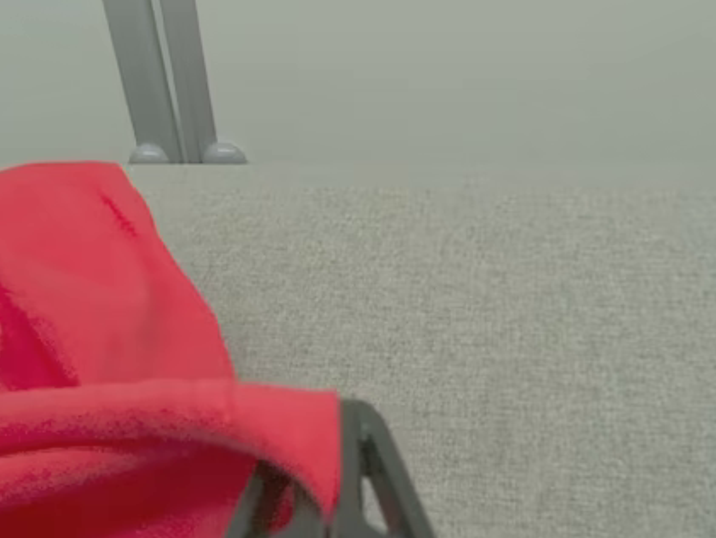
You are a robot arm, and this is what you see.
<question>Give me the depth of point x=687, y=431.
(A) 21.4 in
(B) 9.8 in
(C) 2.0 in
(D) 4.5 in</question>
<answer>B</answer>
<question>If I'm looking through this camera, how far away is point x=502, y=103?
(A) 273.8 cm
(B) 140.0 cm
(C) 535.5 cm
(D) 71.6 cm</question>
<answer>D</answer>
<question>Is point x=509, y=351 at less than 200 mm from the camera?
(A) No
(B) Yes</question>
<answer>A</answer>
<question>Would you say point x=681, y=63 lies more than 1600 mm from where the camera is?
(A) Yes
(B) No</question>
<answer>B</answer>
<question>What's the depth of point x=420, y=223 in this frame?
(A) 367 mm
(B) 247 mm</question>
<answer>A</answer>
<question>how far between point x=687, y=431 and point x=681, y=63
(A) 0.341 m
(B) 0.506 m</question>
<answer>B</answer>
